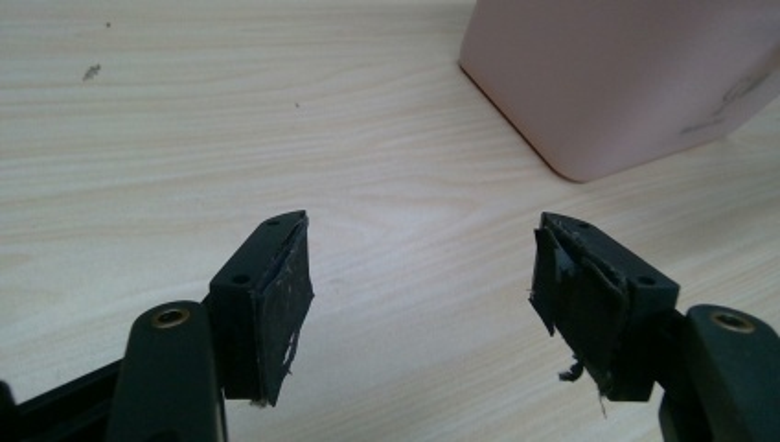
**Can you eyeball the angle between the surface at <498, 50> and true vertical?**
1 deg

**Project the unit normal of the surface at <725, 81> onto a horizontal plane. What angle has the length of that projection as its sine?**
90 deg

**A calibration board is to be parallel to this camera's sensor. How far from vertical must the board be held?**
52 deg

